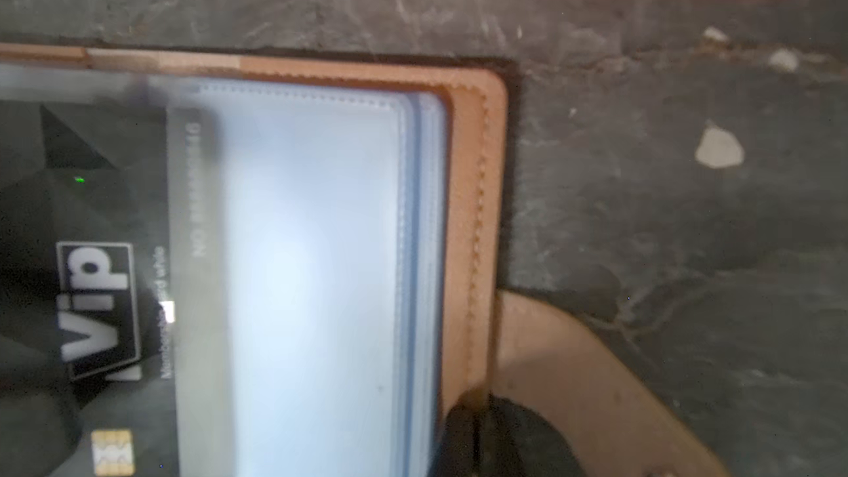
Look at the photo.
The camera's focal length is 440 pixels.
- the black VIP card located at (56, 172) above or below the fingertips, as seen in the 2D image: above
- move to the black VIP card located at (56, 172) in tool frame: left by 86 mm; up by 47 mm; forward by 21 mm
